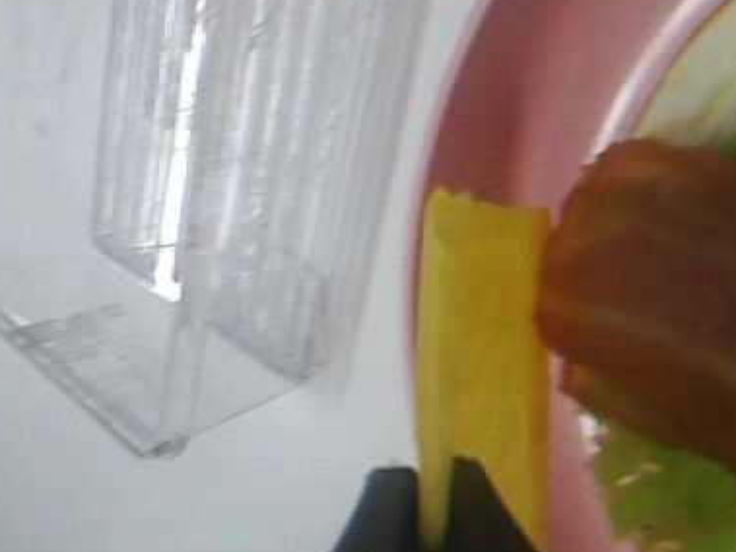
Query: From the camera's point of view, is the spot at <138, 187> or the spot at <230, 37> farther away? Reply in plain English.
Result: Probably the spot at <138, 187>.
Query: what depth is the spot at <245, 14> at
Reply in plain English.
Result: I'd estimate 0.273 metres.
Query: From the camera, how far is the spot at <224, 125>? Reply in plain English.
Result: 0.287 metres from the camera.
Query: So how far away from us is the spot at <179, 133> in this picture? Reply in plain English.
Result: Close to 0.303 metres.
